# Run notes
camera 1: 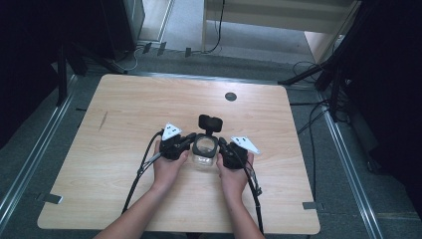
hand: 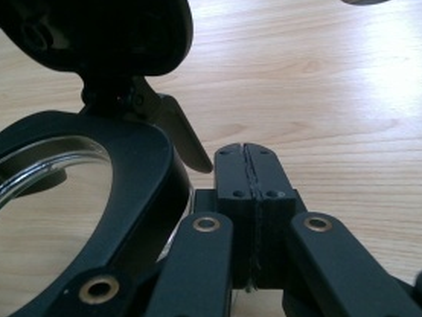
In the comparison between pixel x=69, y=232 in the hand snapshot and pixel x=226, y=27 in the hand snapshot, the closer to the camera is pixel x=69, y=232 in the hand snapshot.
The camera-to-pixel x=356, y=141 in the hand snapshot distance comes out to 17cm.
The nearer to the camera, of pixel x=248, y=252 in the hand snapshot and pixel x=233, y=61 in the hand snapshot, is pixel x=248, y=252 in the hand snapshot.
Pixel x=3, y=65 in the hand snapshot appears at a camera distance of 40cm.
